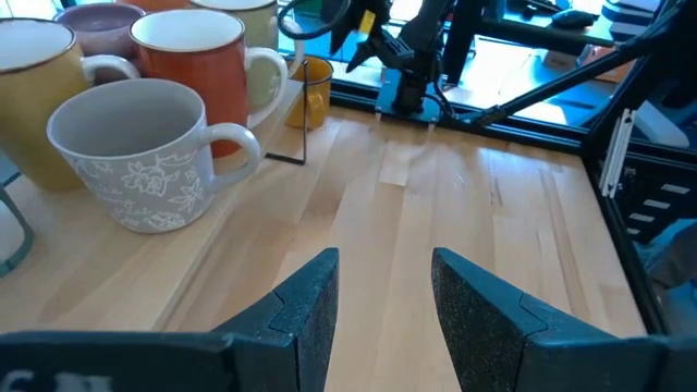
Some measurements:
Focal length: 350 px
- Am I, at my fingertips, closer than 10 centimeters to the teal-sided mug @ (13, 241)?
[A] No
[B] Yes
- A
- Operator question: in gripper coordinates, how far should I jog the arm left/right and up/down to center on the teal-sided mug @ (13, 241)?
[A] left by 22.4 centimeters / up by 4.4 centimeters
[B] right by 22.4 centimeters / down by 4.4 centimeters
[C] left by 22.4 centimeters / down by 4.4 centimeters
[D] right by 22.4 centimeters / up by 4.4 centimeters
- C
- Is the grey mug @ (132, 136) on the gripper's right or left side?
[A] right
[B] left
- B
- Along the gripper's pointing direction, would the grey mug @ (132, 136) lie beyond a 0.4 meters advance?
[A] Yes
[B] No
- B
